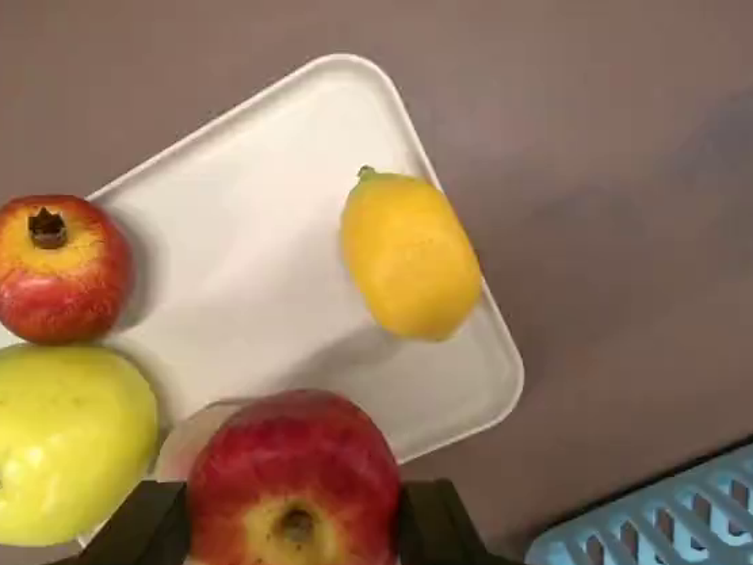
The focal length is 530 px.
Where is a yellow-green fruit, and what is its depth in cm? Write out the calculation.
Pixel: (39, 443)
Edges: (39, 346), (39, 546)
Apparent span = 546 - 346 = 200 px
True span ~ 10.1 cm
Distance = focal length * true span / apparent span = 530 * 10.1 / 200 = 26.8 cm
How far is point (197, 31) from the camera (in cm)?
28.0
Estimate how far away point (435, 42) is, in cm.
26.9
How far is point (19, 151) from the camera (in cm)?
30.3
